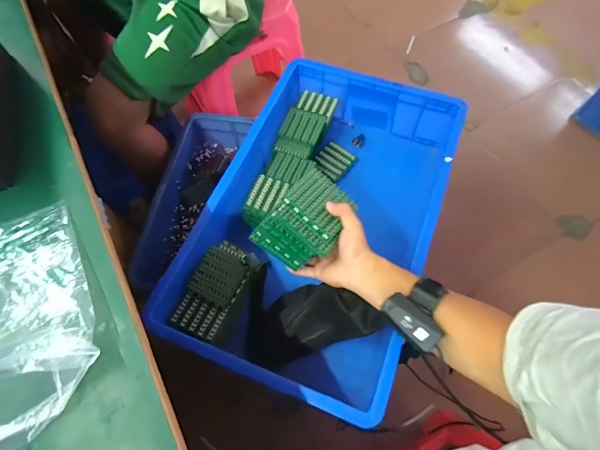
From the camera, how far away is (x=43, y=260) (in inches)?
15.03

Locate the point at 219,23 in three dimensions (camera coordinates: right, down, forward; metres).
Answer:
(-0.183, -0.458, 0.841)

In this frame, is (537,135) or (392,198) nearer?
(392,198)

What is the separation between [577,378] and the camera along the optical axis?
0.289 m

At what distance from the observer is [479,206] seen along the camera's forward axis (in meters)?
1.384

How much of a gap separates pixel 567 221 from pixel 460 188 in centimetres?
35.5

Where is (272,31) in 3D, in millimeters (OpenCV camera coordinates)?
(-75, -524, 1007)

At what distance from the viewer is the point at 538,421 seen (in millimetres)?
362

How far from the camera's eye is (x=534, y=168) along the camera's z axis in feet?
4.299

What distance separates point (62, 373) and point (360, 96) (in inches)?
30.24

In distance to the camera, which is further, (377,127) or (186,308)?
(377,127)

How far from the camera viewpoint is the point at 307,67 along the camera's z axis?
2.754 ft

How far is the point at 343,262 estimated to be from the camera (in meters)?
0.508

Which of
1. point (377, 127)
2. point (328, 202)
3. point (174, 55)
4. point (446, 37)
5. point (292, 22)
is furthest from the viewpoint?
point (446, 37)

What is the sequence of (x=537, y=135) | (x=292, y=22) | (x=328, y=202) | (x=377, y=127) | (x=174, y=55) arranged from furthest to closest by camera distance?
1. (x=537, y=135)
2. (x=292, y=22)
3. (x=377, y=127)
4. (x=174, y=55)
5. (x=328, y=202)

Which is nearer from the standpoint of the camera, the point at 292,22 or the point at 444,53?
the point at 292,22

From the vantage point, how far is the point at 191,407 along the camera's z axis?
939mm

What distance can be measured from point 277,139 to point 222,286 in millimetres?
359

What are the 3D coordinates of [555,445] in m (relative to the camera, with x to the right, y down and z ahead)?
(0.241, 0.208, 0.350)

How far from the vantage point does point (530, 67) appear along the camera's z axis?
1.510 metres

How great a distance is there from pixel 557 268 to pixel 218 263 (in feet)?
3.598

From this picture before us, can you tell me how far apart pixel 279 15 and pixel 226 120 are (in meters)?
0.323

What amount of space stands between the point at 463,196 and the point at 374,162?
670mm
